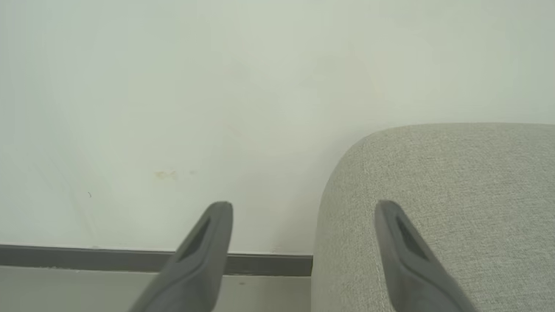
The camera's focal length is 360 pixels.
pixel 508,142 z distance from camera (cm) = 32.0
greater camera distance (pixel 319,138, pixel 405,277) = pixel 319,138
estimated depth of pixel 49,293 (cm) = 62.0
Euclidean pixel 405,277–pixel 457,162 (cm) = 24.9
